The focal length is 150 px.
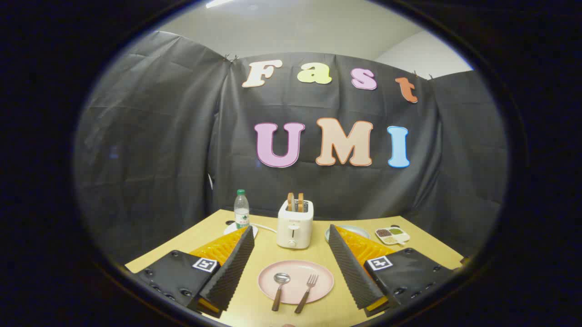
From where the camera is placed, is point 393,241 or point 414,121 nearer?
point 393,241

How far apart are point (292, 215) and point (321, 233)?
0.255m

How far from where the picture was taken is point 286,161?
88.9 cm

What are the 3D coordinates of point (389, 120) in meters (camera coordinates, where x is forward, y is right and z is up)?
(0.795, 0.639, 0.379)

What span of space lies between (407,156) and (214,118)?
132.8cm

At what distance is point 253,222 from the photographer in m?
0.681

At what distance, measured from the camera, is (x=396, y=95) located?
30.13 inches

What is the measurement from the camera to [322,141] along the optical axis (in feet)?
2.815

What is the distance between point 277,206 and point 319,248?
461mm

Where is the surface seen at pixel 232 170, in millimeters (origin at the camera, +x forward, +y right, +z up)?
(902, -396, -11)

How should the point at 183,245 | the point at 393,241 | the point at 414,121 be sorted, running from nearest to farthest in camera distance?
the point at 183,245, the point at 393,241, the point at 414,121

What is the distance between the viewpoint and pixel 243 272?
32.8cm

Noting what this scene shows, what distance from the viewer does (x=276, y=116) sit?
0.864 meters

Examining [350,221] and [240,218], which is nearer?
[240,218]

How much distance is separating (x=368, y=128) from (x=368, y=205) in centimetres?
56.4

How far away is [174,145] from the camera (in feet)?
2.056

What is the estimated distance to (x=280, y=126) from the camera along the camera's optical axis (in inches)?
34.16

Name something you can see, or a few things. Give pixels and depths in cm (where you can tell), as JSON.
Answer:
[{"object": "white toaster", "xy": [295, 224], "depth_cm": 47.9}, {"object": "fork", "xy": [303, 299]}, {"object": "water bottle", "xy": [242, 210]}, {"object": "spoon", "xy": [279, 284]}, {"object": "pink plate", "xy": [297, 269], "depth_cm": 36.4}]
